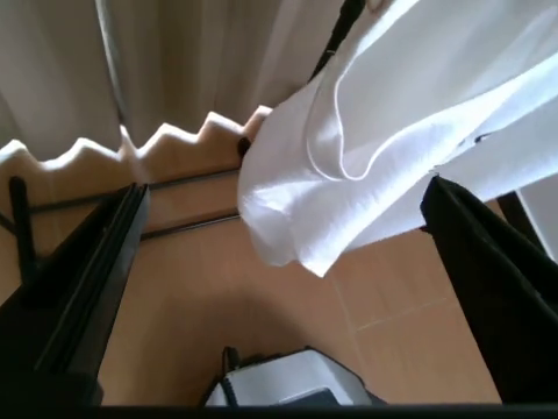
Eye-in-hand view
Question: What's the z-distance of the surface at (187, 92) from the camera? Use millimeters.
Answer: 1117 millimetres.

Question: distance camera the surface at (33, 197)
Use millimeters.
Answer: 1148 millimetres.

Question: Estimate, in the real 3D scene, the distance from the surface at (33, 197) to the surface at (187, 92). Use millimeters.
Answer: 591 millimetres.

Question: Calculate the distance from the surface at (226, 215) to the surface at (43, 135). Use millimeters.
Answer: 605 millimetres.

